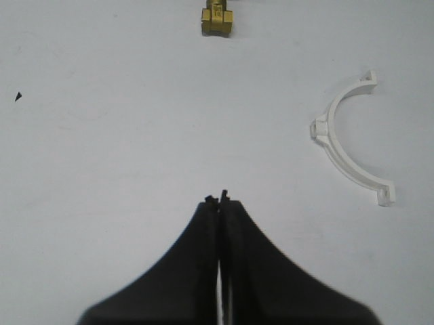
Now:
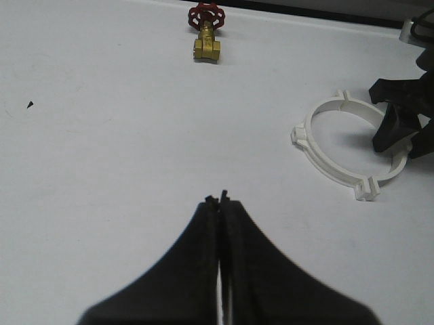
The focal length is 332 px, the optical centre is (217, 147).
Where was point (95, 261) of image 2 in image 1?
[93, 278]
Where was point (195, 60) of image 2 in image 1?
[203, 33]
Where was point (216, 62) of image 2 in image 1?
[228, 35]
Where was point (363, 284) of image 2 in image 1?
[377, 303]
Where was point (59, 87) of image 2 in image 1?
[49, 73]
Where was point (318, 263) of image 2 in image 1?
[330, 280]
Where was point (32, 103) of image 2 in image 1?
[20, 94]
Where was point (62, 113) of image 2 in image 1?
[53, 106]
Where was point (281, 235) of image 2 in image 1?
[291, 248]
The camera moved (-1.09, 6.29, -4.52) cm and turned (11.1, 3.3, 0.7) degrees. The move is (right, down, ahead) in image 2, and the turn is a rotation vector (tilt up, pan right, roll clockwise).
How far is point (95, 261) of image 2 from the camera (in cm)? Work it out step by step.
Same point in image 1: (93, 278)
Lens distortion: small
Without the rotation = (93, 278) rotated by (-11.1, -3.3, -0.7) degrees = (58, 366)
Shift in y = 366 - 261 = 105 px
Pixels from centre = 366 - 147 = 219 px
Depth = (focal length · move down - pixels from centre · move ahead) / shift = (332 · 6.29 - 219 · (-4.52)) / 105 = (2088.28 - (-989.88)) / 105 = 3078.16 / 105 = 29.3 cm
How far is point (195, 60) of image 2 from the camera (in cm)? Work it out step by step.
Same point in image 1: (203, 33)
Lens distortion: small
Without the rotation = (203, 33) rotated by (-11.1, -3.3, -0.7) degrees = (184, 101)
Shift in y = 101 - 60 = 41 px
Pixels from centre = 101 - 147 = -46 px
Depth = (focal length · move down - pixels from centre · move ahead) / shift = (332 · 6.29 - (-46) · (-4.52)) / 41 = (2088.28 - 207.92) / 41 = 1880.36 / 41 = 45.9 cm
